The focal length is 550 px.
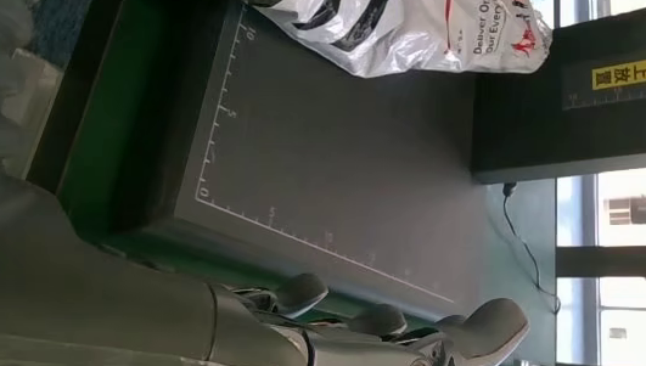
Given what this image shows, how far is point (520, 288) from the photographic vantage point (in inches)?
15.11

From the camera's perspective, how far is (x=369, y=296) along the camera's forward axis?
8.02 inches

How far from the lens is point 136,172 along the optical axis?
145 millimetres

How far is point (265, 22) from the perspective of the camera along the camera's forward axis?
0.168 metres
